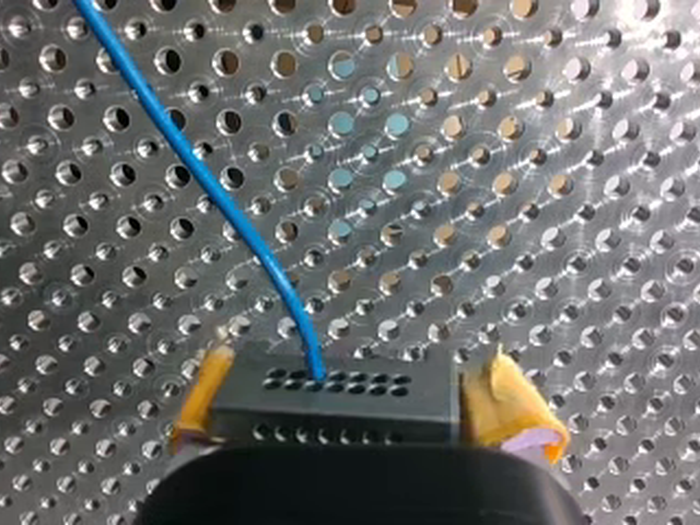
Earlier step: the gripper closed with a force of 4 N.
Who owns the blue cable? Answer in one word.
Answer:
Unknown
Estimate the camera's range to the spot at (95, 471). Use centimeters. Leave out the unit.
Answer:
29.2
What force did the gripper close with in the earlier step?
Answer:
4 N
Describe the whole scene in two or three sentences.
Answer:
A blue cable runs down from the top left into a dark grey block with rows of small holes. The block sits between two yellow-orange pieces near the bottom, just above a rounded black shape. Behind it all is a shiny metal surface covered in round holes.
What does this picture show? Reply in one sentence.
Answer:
It shows a dark block with a blue cable going into it, held between yellow-orange pieces in front of a perforated metal surface.
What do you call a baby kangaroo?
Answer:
A joey
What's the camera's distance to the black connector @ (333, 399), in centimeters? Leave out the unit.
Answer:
11.2
